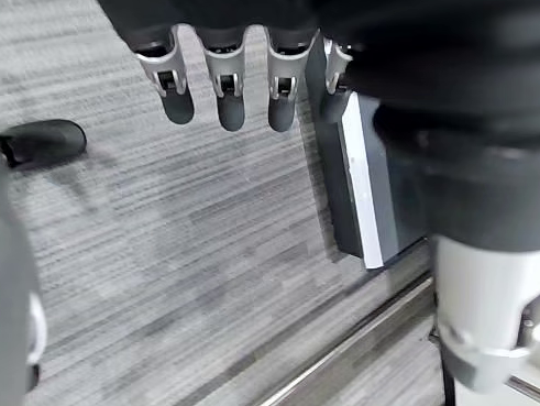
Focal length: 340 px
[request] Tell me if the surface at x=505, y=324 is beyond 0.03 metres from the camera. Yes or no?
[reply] yes
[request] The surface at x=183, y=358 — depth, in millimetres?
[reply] 722 millimetres
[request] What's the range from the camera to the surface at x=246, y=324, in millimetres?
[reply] 787 millimetres
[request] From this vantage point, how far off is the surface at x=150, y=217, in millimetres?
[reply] 644 millimetres
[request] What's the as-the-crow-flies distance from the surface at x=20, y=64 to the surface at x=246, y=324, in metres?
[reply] 0.632 metres
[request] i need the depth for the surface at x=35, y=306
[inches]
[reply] 9.3 inches
